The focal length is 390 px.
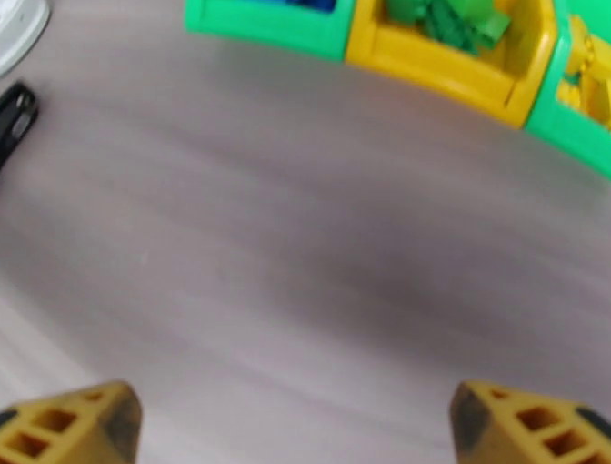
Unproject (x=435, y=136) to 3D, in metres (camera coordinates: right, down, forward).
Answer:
(0.085, -0.061, 0.233)

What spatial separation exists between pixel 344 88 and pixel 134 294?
194 mm

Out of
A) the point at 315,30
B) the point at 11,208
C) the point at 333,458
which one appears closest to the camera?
the point at 333,458

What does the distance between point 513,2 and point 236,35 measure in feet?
0.767

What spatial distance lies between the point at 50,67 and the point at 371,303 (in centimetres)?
35.5

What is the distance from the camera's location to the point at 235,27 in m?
0.226

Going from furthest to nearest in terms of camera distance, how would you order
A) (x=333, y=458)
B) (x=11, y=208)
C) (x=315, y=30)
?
1. (x=11, y=208)
2. (x=315, y=30)
3. (x=333, y=458)

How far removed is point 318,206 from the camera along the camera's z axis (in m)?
0.227

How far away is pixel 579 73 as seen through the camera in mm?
227

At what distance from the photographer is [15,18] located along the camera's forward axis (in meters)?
0.250

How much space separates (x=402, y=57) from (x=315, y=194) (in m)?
0.099

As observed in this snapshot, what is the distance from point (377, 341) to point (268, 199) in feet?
0.346

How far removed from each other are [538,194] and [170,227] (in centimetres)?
24.4

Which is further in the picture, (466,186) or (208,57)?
(208,57)

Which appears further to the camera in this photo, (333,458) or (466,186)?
(466,186)

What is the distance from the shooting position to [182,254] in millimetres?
226

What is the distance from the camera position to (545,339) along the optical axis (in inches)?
7.74

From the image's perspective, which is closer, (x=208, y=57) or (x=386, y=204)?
(x=386, y=204)

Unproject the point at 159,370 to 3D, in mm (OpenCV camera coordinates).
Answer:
(-89, 85, 209)

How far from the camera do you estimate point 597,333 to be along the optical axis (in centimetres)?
19.3

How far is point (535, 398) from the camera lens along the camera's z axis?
0.240 feet

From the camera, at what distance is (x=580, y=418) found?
0.059m

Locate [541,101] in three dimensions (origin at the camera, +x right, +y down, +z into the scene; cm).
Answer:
(14.2, -7.7, 18.3)
